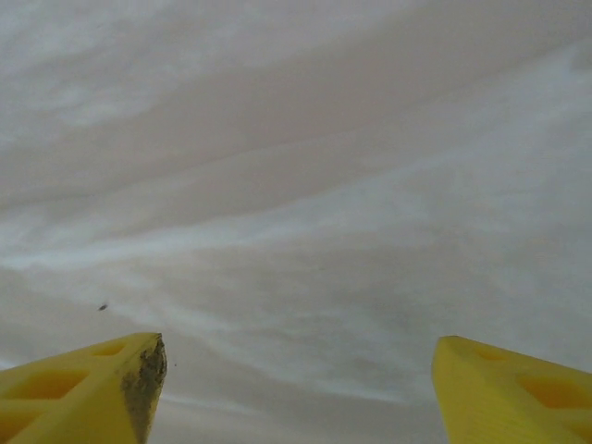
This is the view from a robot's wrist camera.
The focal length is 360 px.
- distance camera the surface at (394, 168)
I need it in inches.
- Estimated at 5 in.
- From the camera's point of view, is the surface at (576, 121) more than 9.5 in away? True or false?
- false
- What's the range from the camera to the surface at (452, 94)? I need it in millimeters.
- It's about 131 mm away.
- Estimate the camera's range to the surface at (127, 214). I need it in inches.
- About 6 in from the camera.
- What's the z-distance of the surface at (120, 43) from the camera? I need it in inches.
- Close to 6 in.
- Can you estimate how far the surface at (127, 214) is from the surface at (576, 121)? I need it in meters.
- 0.18 m
